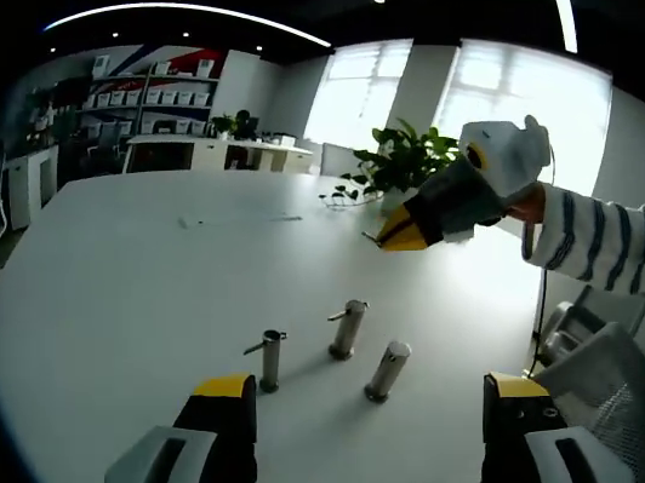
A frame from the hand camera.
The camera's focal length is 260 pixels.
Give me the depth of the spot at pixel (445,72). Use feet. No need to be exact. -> 7ft
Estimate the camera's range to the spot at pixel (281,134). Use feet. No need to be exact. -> 12ft
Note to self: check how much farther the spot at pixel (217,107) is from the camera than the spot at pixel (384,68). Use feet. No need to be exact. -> 5ft
